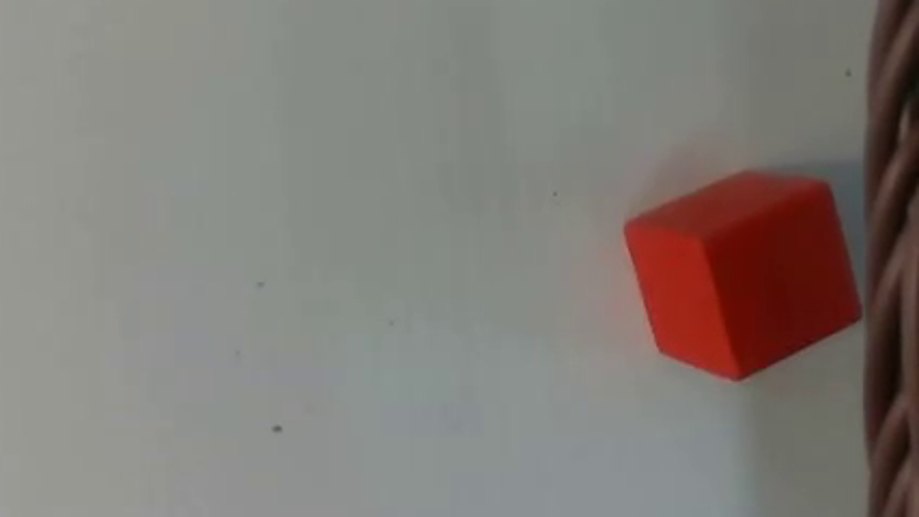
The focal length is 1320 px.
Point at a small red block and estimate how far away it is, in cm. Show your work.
Pixel: (741, 266)
Edges: (647, 307), (843, 241)
Apparent size = √((843 - 647)² + (307 - 241)²) = 207 px
Physical size ≈ 3.9 cm
Depth = focal length · physical size / apparent size = 1320 · 3.9 / 207 = 24.9 cm
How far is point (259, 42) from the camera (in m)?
0.22
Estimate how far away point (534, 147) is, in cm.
24.6
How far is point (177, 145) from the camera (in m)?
0.22
